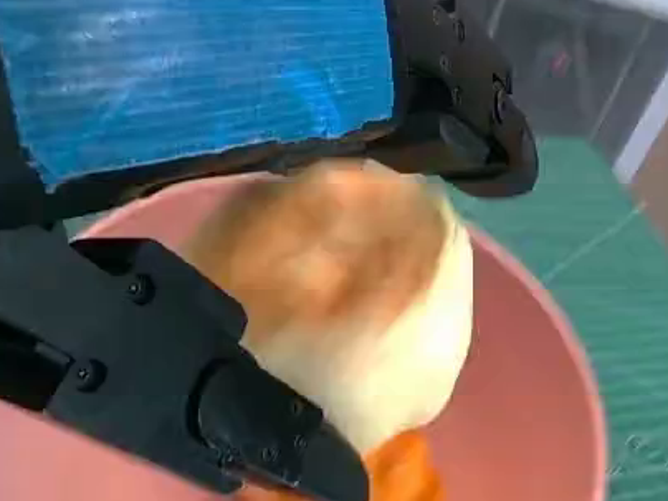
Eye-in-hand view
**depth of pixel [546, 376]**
~9.7 inches

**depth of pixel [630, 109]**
~44.4 inches

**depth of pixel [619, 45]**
~41.2 inches

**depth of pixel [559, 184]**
~18.2 inches

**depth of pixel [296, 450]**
~4.8 inches

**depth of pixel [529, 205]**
~17.4 inches

